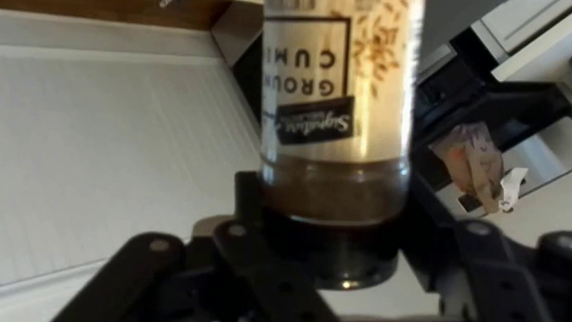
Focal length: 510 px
The estimated depth of the point at (252, 39) from the camera is two hundred two centimetres.
The depth at the point at (299, 175) is thirteen centimetres.
Seen from the camera, the point at (66, 212) lies at a depth of one hundred thirty-eight centimetres.
Seen from the camera, the point at (434, 82) lies at a depth of one hundred fifty centimetres.
The distance between the lens and the point at (22, 164) is one hundred thirty-seven centimetres.
In the real scene, the point at (235, 34) and the point at (66, 212) are separated by one hundred five centimetres, point to point.
From where the picture was taken, the point at (540, 317) is about nine centimetres away.
In camera coordinates, the point at (235, 34) has a depth of two hundred eight centimetres.
